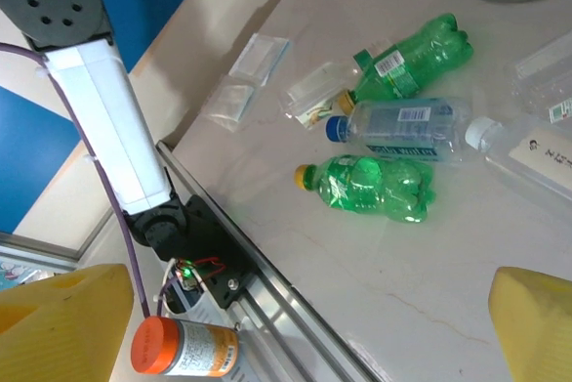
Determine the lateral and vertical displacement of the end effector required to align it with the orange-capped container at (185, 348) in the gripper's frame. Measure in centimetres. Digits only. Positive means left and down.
(12.4, 28.0)
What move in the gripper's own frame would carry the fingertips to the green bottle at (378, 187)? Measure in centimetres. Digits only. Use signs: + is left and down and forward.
(-6.7, 13.2, 25.1)
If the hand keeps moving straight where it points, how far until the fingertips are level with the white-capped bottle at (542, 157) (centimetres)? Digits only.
19.2
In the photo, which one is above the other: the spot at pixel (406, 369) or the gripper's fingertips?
The gripper's fingertips
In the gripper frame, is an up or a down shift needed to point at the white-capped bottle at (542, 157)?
down
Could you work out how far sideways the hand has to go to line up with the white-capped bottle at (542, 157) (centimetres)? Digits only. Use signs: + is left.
-17.9
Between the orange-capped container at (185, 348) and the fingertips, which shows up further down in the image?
The orange-capped container at (185, 348)
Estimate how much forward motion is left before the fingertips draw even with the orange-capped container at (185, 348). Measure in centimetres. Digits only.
18.1
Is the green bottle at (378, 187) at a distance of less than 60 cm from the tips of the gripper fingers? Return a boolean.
True
